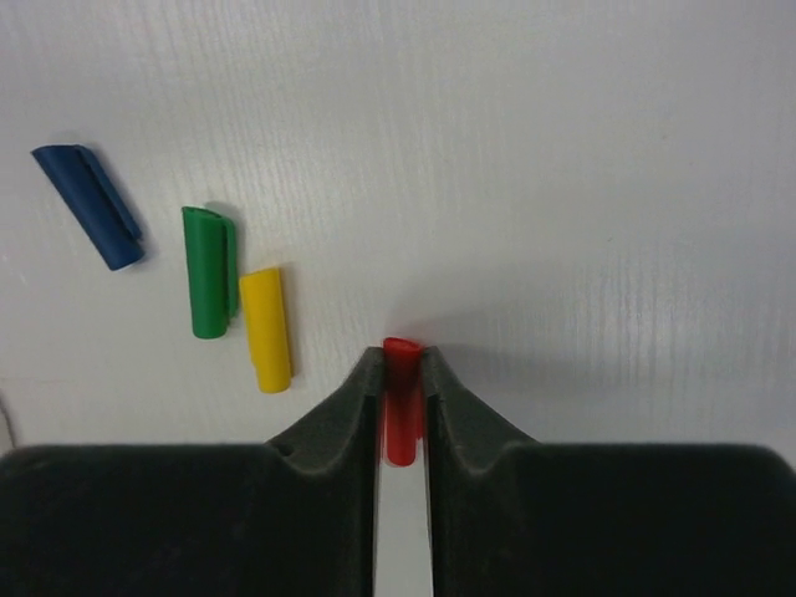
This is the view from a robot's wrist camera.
In three-dimensional space, how far apart are the green cap near (208, 289) and the yellow cap near (265, 330)?
Answer: Around 2.2 centimeters
Tell me how wide the yellow cap near (265, 330) is.
Answer: Around 1.3 centimeters
What is the direct line distance between the blue cap near (87, 205) and the red cap near (399, 411)?
Answer: Around 11.5 centimeters
